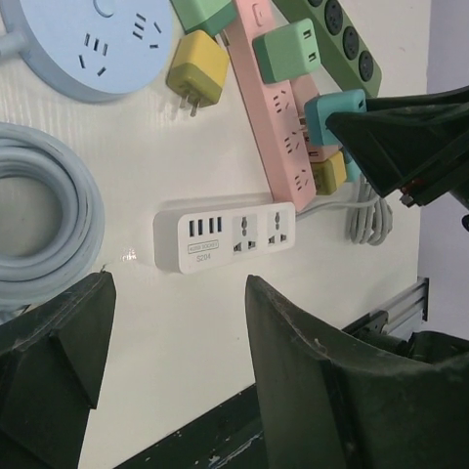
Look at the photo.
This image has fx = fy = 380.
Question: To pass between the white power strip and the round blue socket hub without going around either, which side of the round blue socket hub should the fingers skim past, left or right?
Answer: Right.

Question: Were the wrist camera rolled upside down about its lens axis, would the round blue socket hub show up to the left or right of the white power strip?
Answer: Right.

